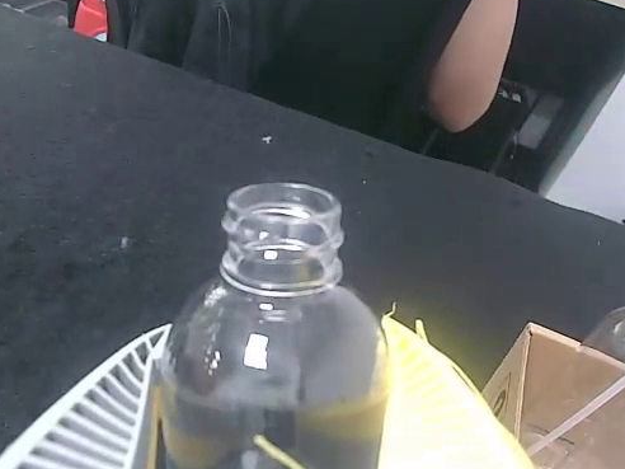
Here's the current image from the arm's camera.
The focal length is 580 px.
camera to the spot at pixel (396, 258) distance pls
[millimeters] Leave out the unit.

343

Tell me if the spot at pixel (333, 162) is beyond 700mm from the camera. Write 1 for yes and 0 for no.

0

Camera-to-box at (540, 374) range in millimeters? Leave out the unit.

238

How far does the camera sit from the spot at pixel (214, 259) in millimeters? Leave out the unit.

304

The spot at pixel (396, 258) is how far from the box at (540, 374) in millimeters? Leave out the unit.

120

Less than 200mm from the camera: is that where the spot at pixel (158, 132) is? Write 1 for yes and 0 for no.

0

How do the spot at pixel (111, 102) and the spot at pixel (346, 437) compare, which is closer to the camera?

spot at pixel (346, 437)

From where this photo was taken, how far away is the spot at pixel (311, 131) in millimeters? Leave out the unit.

436

